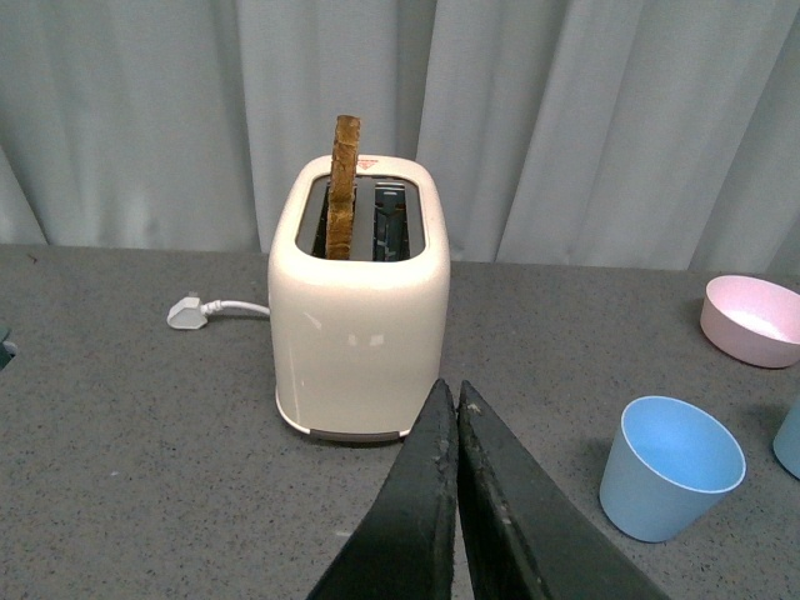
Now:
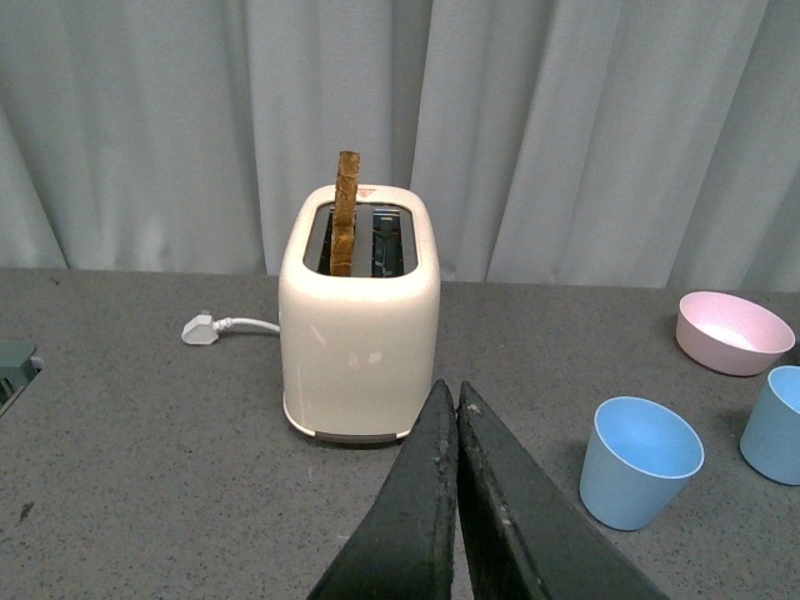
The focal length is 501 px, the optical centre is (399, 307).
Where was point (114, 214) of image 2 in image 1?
[95, 186]
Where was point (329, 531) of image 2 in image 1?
[324, 541]
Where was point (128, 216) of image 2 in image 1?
[110, 189]
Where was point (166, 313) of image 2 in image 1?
[152, 294]
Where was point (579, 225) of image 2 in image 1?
[597, 202]
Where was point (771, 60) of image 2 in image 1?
out of view
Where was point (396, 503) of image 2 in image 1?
on the gripper
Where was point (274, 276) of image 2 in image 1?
[267, 256]
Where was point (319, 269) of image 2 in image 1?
[314, 250]
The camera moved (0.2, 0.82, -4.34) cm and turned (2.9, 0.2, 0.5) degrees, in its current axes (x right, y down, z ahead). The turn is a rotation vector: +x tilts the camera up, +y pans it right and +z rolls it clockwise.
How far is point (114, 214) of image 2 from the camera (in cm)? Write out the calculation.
In image 1: (95, 186)
Lens distortion: small
Corrected for the turn = (95, 186) rotated by (-2.9, -0.2, -0.5) degrees = (95, 215)
Shift in x = 95 - 114 = -19 px
Pixels from centre = 95 - 399 = -304 px
Depth = (focal length * move right - pixels from centre * move ahead) / shift = (501 * 0.2 - (-304) * (-4.34)) / (-19) = (100.2 - 1319.36) / (-19) = -1219.16 / (-19) = 64.2 cm
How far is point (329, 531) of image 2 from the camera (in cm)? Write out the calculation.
In image 1: (324, 541)
Lens distortion: small
Corrected for the turn = (324, 541) rotated by (-2.9, -0.2, -0.5) degrees = (322, 573)
Shift in y = 573 - 531 = 42 px
Pixels from centre = 573 - 307 = 266 px
Depth = (focal length * move down - pixels from centre * move ahead) / shift = (501 * 0.82 - 266 * (-4.34)) / 42 = (410.82 - (-1154.44)) / 42 = 1565.26 / 42 = 37.3 cm
